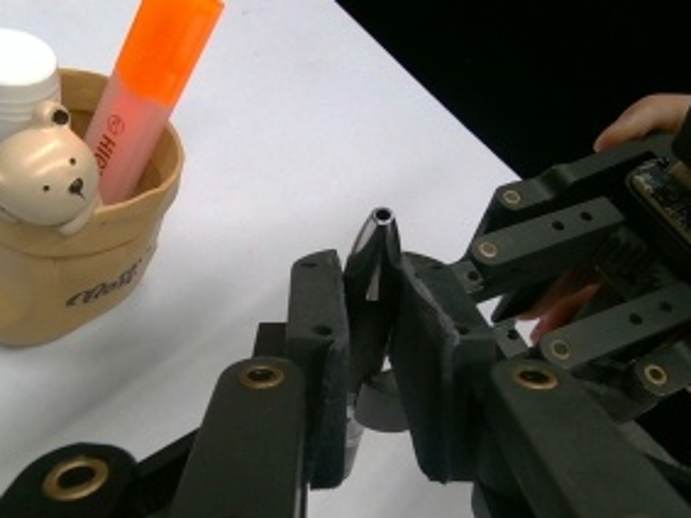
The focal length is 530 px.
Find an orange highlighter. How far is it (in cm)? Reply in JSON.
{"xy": [172, 25], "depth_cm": 17.4}
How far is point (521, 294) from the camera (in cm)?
18.1
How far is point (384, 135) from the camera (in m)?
0.425
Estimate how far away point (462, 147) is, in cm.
47.5
